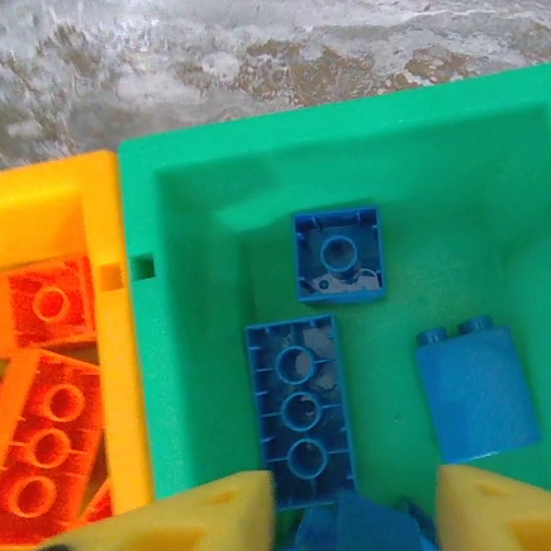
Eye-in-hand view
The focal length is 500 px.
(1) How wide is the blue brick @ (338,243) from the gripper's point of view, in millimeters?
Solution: approximately 31 mm
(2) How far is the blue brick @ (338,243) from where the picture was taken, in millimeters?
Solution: approximately 178 mm
